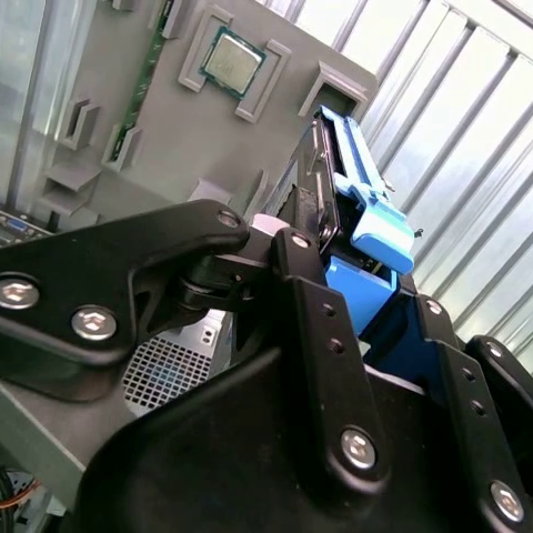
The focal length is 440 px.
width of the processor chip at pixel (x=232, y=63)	1.4 in.
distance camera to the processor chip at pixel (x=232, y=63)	12.5 in.
